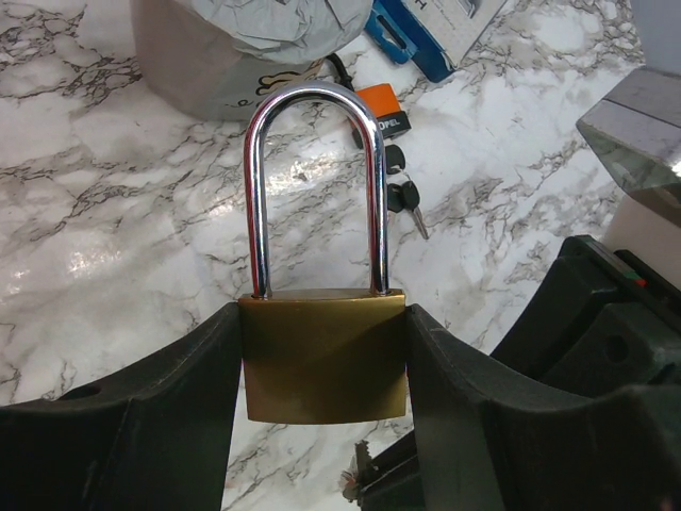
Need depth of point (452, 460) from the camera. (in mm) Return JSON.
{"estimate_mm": 80}
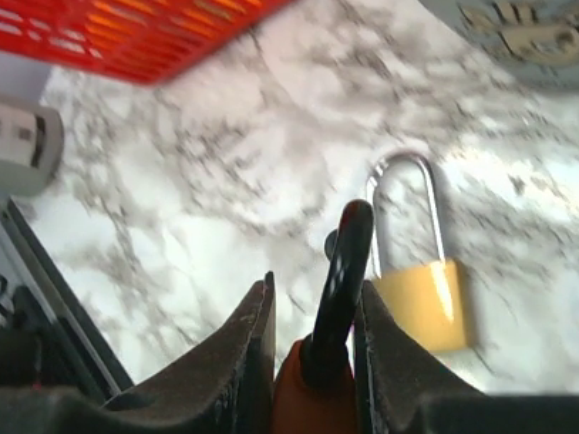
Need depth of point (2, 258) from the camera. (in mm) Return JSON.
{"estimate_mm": 707}
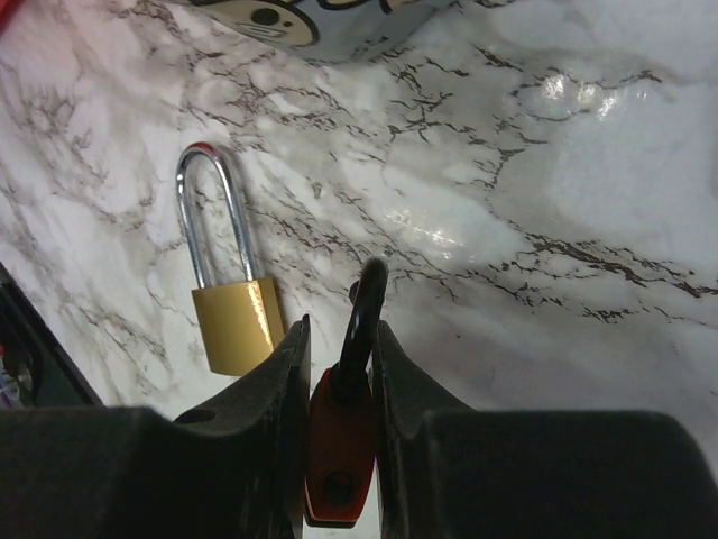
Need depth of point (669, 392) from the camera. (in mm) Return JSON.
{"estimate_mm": 122}
